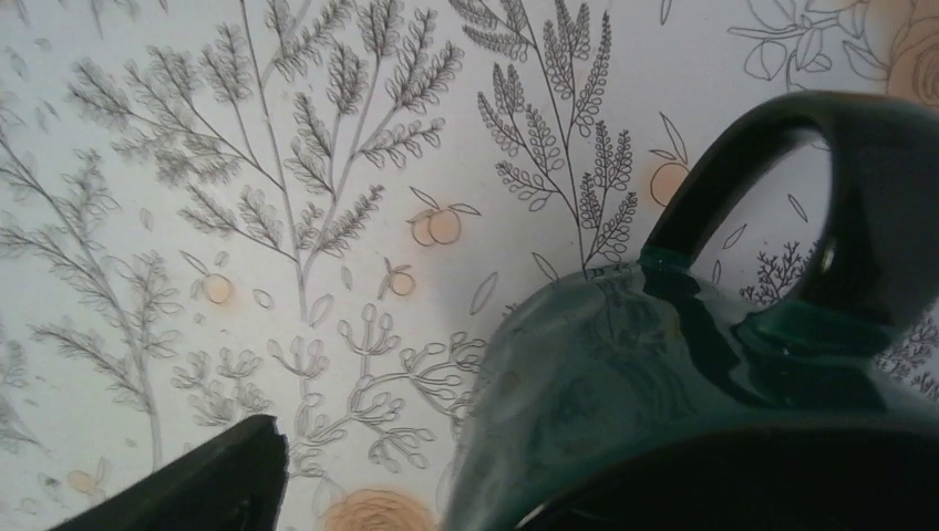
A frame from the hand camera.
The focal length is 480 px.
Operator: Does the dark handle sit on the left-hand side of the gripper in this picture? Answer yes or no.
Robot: no
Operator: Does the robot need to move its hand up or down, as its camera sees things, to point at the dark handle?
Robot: up
